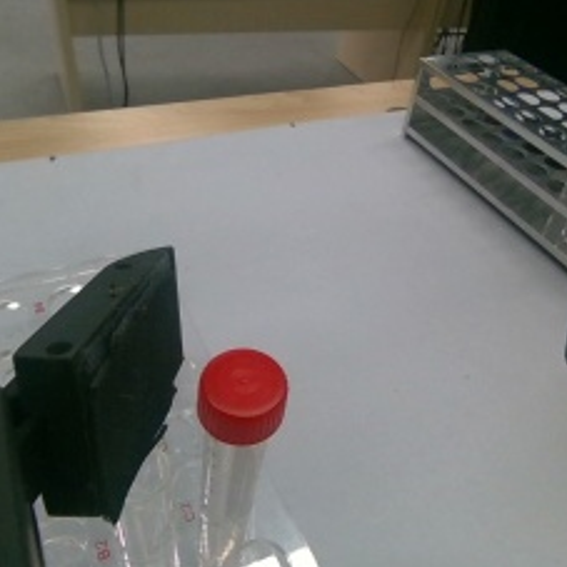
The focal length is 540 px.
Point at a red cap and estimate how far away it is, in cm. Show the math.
Location: (243, 378)
Edges: (242, 348), (242, 443)
Size in the image = 443 - 348 = 95 px
True size: about 2.2 cm
Distance = focal length * true size / size in the image = 540 * 2.2 / 95 = 12.5 cm
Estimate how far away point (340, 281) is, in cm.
34.4
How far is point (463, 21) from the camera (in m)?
1.723
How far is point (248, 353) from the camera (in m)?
0.132
